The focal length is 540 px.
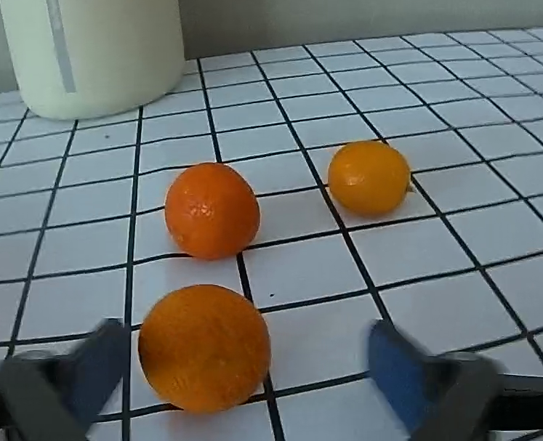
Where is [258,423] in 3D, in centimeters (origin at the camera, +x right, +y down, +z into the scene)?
(-0.4, 6.3, 16.1)

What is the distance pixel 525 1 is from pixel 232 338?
540 mm

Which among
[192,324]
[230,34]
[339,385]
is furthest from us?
[230,34]

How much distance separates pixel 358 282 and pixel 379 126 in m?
0.144

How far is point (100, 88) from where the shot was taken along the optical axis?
0.352m

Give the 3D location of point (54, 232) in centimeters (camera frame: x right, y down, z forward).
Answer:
(-10.7, 0.7, 25.5)

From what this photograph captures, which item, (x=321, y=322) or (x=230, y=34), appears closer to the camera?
(x=321, y=322)

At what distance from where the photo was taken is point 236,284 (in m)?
0.217

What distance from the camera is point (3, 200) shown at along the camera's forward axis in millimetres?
283

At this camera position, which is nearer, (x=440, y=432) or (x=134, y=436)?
(x=440, y=432)

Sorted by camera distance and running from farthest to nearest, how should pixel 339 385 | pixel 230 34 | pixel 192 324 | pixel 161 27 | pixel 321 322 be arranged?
pixel 230 34 > pixel 161 27 > pixel 321 322 > pixel 339 385 > pixel 192 324

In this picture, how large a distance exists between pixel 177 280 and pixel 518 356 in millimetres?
137

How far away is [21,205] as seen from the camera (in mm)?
278

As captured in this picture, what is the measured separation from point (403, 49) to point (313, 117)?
16.4 centimetres

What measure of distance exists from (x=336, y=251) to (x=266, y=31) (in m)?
0.325

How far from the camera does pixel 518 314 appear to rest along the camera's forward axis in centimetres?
18.9

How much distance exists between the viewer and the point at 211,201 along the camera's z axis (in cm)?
21.1

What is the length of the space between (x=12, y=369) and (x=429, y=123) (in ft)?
0.958

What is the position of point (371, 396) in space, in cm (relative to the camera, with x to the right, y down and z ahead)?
(3.2, 5.7, 16.7)

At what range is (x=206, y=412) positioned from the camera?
0.510 feet

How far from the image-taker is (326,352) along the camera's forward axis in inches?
7.26

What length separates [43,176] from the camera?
1.002 feet

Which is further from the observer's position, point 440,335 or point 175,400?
point 440,335
